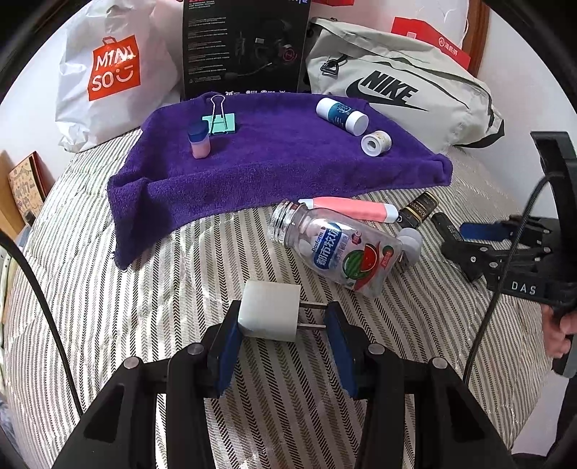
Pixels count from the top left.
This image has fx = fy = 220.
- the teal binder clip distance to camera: 232 millimetres
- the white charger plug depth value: 100 millimetres
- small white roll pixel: (376, 143)
